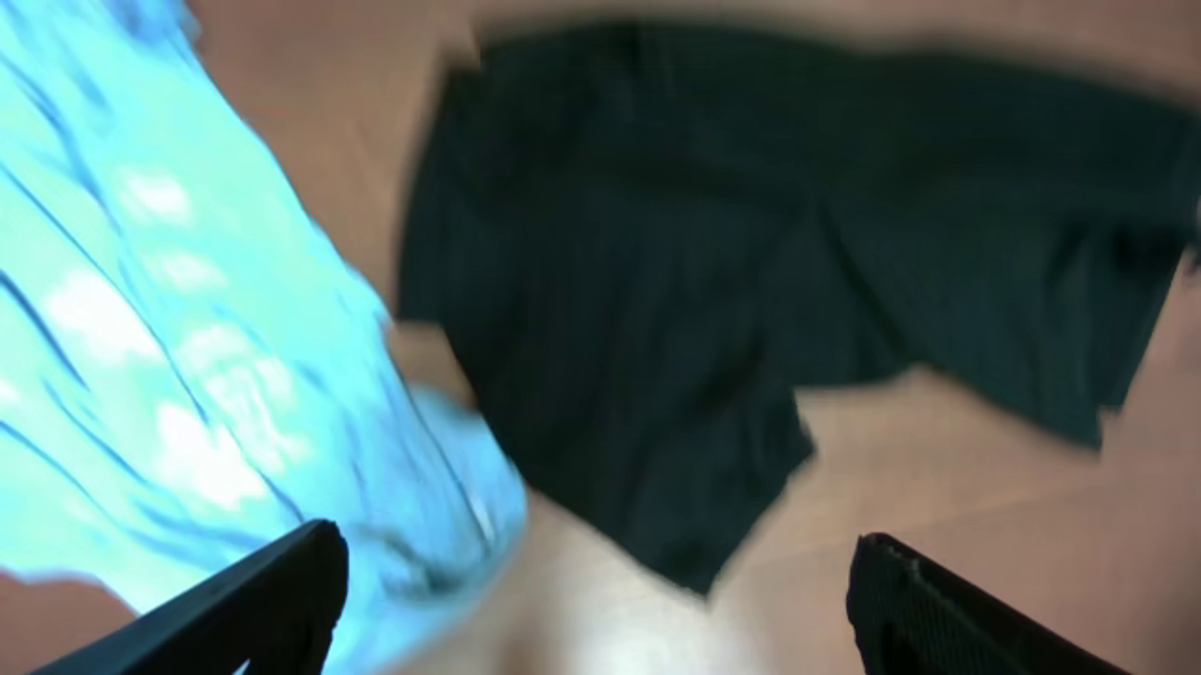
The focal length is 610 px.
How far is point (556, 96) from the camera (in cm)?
42.6
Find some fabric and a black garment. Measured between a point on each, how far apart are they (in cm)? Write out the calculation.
Fabric: pixel (214, 420), depth ≈ 41.1 cm
Black garment: pixel (740, 214), depth ≈ 43.3 cm
Gap across the image ≈ 38.9 cm
Depth gap = 43.3 − 41.1 = 2.2 cm
Straight-line distance = √(gap across the image² + depth gap²) = √(38.9² + 2.2²) = 39.0 cm
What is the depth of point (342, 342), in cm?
41.5
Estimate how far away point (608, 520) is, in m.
0.434
